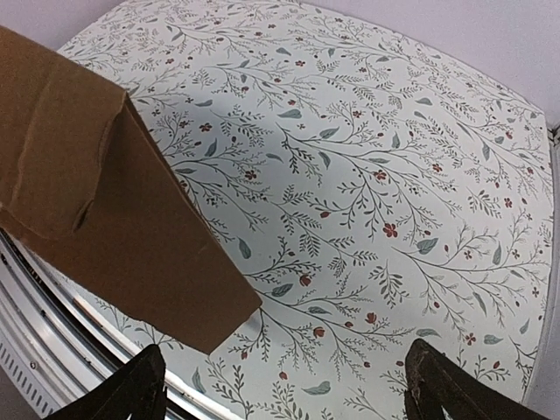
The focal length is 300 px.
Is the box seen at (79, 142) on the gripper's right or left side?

Hmm, left.

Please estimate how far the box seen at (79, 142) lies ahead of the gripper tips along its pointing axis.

Something like 1.3 cm.

